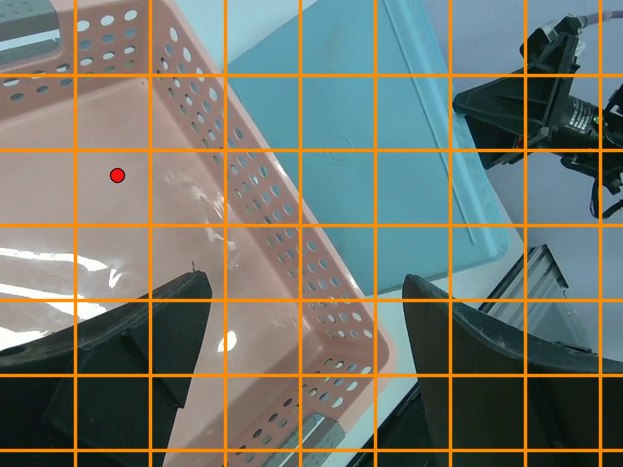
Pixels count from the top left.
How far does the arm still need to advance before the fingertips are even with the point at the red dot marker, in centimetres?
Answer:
~12.6 cm
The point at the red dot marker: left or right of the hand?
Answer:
left
